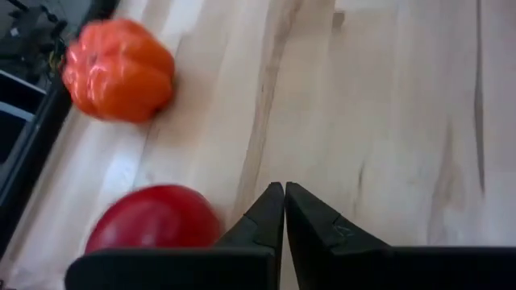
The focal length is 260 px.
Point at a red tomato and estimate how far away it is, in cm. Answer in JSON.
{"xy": [162, 217], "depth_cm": 13.1}
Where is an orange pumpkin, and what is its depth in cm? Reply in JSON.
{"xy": [118, 68], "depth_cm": 18.7}
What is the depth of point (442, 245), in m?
0.123
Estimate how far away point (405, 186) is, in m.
0.138
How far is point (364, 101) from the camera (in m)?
0.162
